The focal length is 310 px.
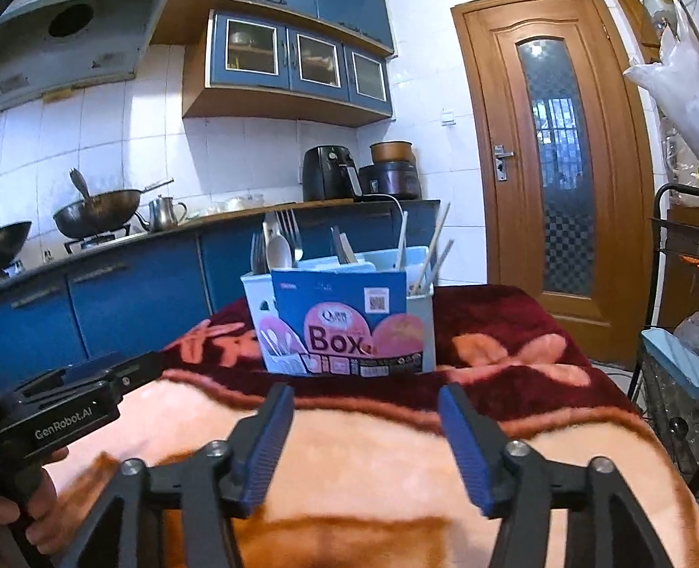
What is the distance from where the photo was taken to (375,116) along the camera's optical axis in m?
1.588

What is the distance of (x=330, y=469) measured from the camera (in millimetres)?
176

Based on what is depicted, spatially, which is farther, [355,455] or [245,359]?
[245,359]

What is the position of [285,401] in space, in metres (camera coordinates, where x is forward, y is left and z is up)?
(0.106, 0.024, -0.042)

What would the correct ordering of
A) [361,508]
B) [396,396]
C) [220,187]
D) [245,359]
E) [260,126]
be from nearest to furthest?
[361,508], [396,396], [245,359], [220,187], [260,126]

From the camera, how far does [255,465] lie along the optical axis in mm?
70

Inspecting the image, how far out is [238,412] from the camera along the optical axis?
0.816 ft

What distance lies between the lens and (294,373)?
0.314 m

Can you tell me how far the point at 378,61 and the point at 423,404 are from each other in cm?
187.7

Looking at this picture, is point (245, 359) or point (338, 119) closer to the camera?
point (245, 359)

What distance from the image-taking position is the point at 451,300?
1.597 ft

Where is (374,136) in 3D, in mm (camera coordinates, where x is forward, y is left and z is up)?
(1743, -144, 904)

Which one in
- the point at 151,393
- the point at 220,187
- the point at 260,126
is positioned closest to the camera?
the point at 151,393

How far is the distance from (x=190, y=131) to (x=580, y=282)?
1877 millimetres

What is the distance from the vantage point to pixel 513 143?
121.6 centimetres

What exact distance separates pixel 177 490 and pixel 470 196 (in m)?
1.622

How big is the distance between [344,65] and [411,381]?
1.593 m

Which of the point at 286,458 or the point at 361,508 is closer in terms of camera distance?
the point at 361,508

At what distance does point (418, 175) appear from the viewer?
1.621 m

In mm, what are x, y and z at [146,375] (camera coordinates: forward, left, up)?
(159, 128, -54)

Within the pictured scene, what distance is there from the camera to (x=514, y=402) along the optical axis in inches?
8.31

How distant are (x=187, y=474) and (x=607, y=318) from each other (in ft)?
5.213

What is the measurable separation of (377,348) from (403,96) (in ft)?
5.655
